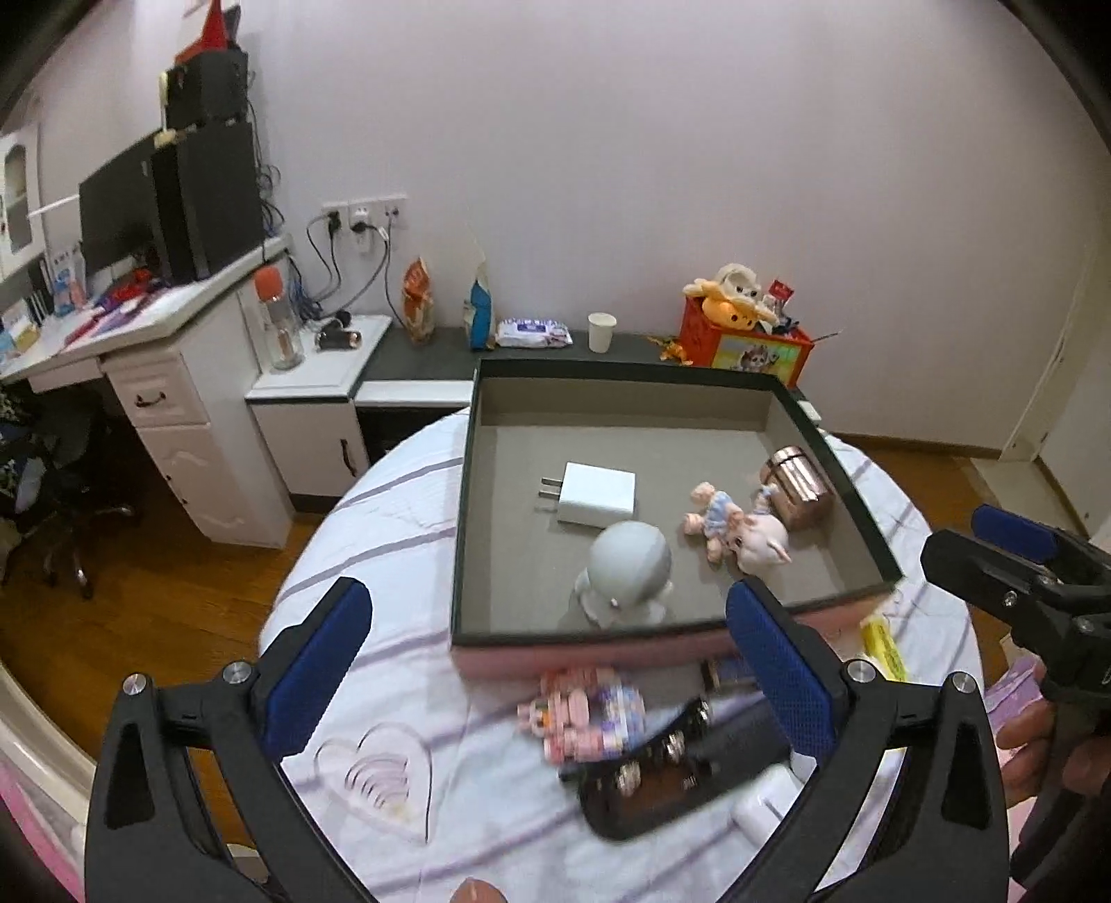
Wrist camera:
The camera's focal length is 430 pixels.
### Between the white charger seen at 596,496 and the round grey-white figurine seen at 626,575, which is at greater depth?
the white charger

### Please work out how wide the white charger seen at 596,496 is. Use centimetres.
4.2 cm

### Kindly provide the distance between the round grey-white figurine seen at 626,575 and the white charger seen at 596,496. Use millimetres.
91 mm

